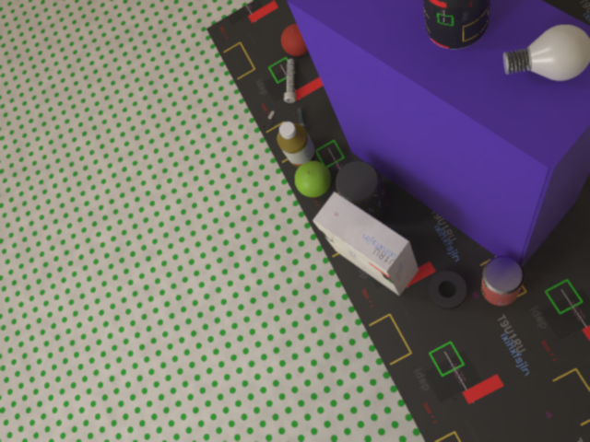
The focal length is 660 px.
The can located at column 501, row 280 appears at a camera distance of 1085 mm.
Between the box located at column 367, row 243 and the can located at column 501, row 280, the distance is 234 mm.
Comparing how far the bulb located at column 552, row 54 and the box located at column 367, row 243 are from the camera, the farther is the box.
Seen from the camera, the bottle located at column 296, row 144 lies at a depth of 1276 mm.
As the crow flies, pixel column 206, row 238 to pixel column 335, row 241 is 1329 mm.
